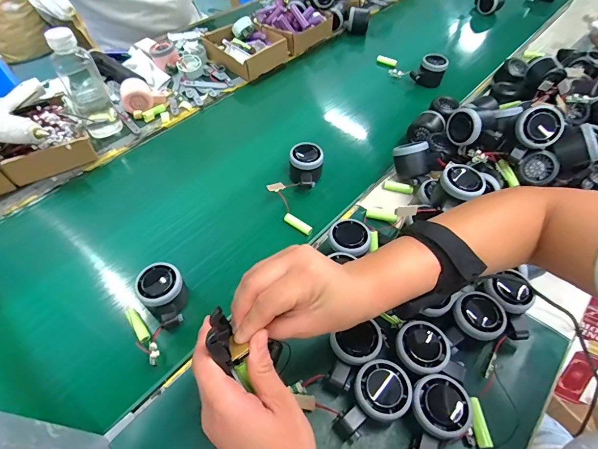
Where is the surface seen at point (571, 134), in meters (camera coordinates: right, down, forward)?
(0.409, -0.135, 0.517)

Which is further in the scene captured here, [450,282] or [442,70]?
[442,70]

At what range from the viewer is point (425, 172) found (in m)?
0.594

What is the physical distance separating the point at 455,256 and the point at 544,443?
335mm

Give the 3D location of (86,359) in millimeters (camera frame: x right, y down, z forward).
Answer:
(-285, 181, 462)

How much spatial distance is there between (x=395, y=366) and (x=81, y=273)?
49.6cm

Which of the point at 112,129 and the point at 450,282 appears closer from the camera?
the point at 450,282

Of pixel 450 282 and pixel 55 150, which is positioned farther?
pixel 55 150

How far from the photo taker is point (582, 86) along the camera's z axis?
0.666 m

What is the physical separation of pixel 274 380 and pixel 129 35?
1.210 metres

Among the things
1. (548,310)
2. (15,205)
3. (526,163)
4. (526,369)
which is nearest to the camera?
(526,369)

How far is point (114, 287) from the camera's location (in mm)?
555

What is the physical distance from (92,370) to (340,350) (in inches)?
12.93

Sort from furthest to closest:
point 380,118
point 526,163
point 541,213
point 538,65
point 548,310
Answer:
point 380,118 → point 538,65 → point 526,163 → point 548,310 → point 541,213

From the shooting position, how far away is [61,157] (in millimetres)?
602

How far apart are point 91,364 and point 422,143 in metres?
0.592

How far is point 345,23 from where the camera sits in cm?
100.8

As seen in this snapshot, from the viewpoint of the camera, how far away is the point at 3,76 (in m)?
1.221

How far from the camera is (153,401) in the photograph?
40.2 centimetres

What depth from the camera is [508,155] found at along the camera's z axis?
20.70 inches

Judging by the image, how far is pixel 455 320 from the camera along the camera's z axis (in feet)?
1.364

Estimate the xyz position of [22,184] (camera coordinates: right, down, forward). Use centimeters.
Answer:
(-48.1, -6.9, 60.0)

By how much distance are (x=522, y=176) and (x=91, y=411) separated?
67.1 centimetres
